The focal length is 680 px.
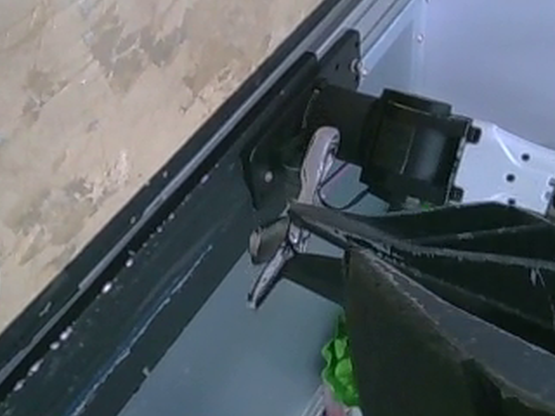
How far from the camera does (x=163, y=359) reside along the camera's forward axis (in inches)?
21.21

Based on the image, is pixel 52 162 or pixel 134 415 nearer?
pixel 52 162

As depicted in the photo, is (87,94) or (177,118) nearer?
(87,94)

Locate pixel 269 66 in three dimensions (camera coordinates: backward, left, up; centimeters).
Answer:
(-54.8, 0.7, 11.6)

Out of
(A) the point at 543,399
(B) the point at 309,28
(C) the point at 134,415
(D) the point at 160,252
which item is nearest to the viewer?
(A) the point at 543,399

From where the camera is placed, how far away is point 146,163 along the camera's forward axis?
443 mm

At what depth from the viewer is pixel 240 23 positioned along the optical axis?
0.483m

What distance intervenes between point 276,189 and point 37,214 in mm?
277

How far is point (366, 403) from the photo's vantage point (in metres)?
0.126

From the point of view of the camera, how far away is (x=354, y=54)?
666mm

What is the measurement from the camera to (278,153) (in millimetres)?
588

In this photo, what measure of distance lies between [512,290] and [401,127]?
36.7 centimetres

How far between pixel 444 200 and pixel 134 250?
0.239 meters

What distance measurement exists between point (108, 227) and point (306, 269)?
24.3 cm

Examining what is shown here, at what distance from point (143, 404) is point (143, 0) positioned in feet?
1.032

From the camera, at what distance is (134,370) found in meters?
0.501

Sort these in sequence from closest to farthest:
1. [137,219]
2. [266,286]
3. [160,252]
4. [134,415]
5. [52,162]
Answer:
[266,286]
[52,162]
[137,219]
[160,252]
[134,415]

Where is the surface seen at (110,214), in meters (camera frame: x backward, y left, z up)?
(-0.426, 0.107, -0.004)

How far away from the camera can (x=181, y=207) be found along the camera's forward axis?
0.491 m

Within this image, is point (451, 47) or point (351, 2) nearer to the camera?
point (351, 2)

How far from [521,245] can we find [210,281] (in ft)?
1.210

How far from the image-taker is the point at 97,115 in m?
0.382

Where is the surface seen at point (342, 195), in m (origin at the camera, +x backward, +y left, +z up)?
(-0.673, -0.062, 0.014)
